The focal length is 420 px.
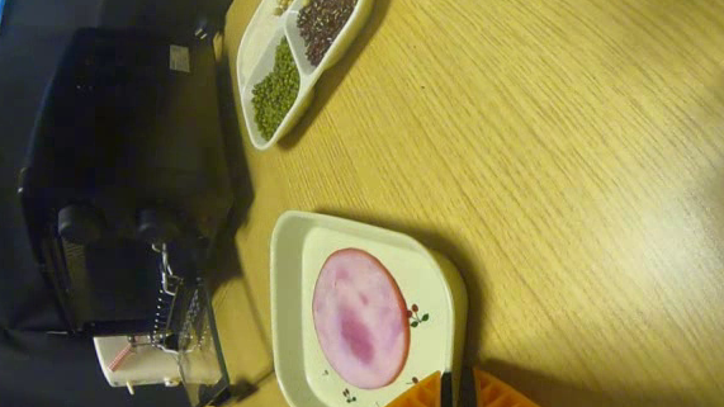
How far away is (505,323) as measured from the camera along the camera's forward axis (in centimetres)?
13.7

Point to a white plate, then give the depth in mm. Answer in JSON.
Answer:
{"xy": [294, 337], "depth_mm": 247}

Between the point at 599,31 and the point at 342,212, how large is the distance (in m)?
0.159

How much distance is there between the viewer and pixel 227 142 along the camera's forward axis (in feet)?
1.251

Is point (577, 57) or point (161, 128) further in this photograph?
point (161, 128)

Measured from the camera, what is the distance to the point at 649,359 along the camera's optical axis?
9.3 cm

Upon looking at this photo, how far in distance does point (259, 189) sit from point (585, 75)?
0.254 metres

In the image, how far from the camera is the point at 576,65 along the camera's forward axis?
117 mm

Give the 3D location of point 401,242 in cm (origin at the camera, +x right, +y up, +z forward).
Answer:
(1.6, -1.8, 16.4)

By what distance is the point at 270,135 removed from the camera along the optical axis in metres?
0.263

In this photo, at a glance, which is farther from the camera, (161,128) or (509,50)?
(161,128)

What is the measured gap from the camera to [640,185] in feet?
0.328

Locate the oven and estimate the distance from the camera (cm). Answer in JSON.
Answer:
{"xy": [129, 160], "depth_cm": 28.1}

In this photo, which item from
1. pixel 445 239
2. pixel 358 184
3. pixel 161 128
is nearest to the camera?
pixel 445 239

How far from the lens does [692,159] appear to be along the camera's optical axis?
0.285ft

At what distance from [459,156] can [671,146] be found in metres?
0.082

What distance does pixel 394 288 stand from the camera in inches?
6.79

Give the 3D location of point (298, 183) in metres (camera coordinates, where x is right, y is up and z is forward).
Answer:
(-0.041, 0.015, 0.261)

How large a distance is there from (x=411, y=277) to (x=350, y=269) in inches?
1.54
